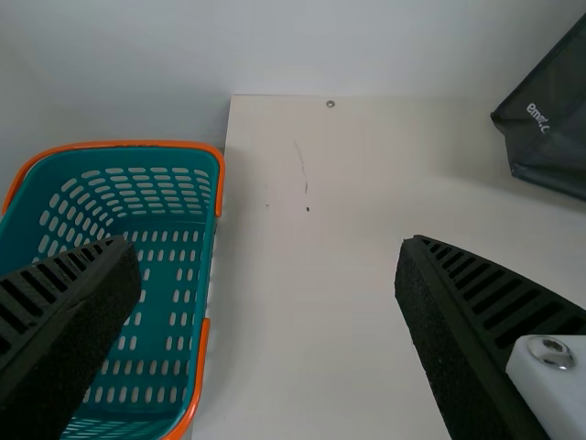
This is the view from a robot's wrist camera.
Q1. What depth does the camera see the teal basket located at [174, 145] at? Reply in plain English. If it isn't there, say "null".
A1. About 0.519 m from the camera.

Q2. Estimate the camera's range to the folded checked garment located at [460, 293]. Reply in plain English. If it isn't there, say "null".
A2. null

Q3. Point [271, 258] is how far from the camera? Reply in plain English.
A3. Approximately 0.480 m.

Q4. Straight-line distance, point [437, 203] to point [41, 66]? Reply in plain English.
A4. approx 0.654 m

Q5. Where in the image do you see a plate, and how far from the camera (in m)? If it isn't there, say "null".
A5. null

